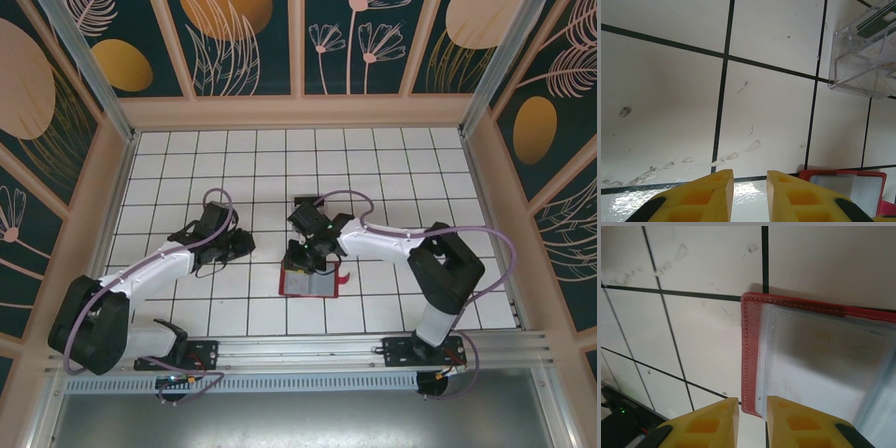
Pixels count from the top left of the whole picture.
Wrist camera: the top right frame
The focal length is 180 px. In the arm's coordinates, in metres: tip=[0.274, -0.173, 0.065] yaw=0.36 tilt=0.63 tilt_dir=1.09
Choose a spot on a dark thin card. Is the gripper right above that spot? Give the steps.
Dark thin card: pixel (875, 23)
Spot straight below the gripper: (714, 151)
Gap right in the image ≈ 0.150 m
Gap up in the image ≈ 0.115 m
Image right, in the arm's axes = (cos(yaw), sin(yaw)) = (cos(0.36), sin(0.36)) = (0.936, 0.352)
Image up, in the arm's axes = (-sin(yaw), cos(yaw)) = (-0.352, 0.936)
Move = gap right × image right + gap up × image up = 0.150 × (0.936, 0.352) + 0.115 × (-0.352, 0.936) = (0.100, 0.160) m
Target = tip + move = (0.274, -0.173) + (0.100, 0.160) = (0.374, -0.013) m
Length of the move = √(0.100² + 0.160²) = 0.189 m
Lined up (within 0.02 m)? 0.189 ≥ 0.02, so no
